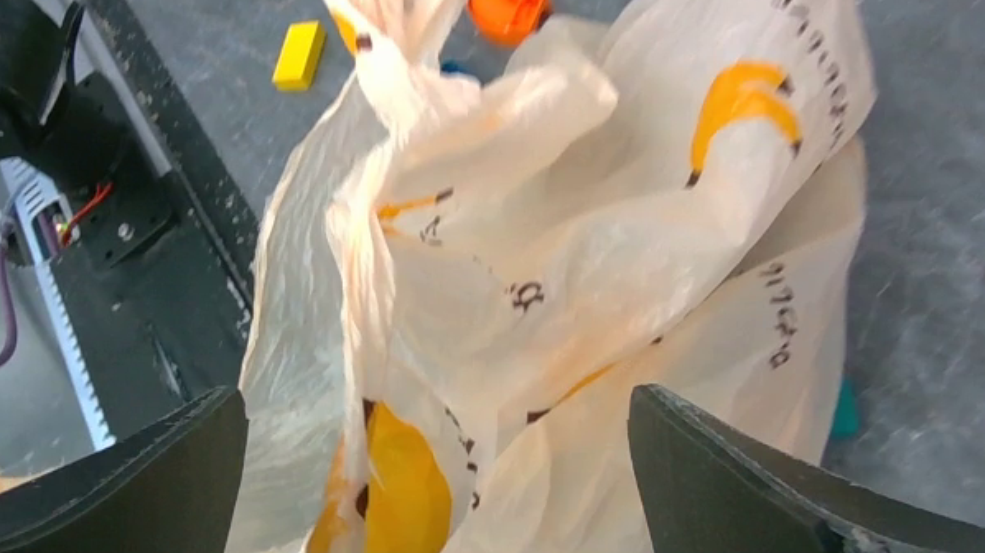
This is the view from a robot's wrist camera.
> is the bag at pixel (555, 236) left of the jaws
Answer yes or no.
No
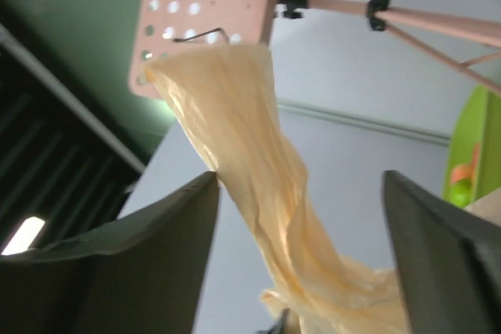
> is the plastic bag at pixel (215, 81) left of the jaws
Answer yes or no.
Yes
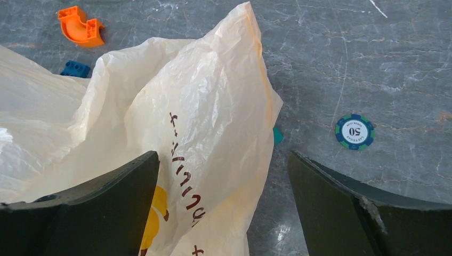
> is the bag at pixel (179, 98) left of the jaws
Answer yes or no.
Yes
